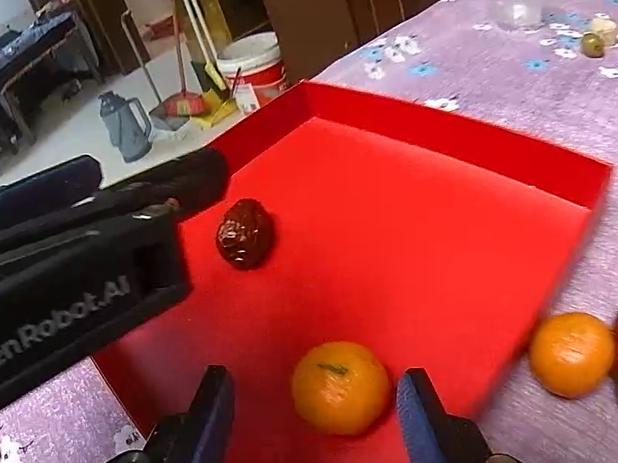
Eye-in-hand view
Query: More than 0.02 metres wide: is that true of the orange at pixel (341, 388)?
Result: yep
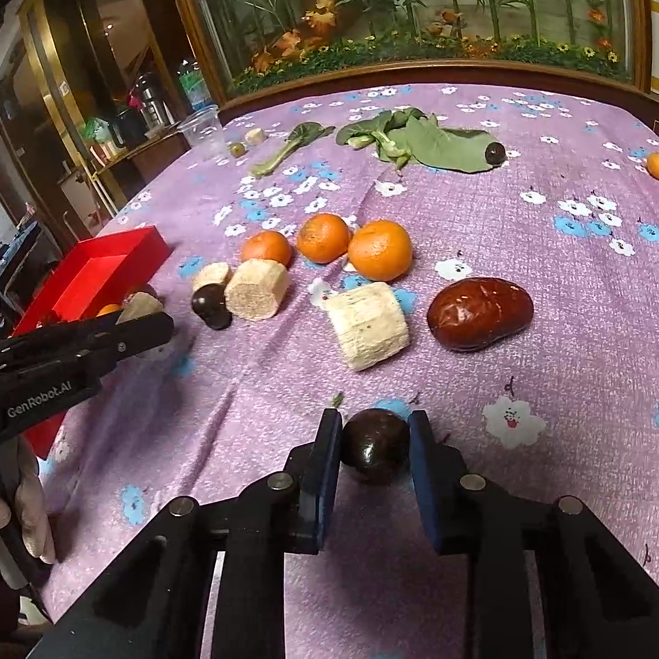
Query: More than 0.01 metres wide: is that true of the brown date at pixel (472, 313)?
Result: yep
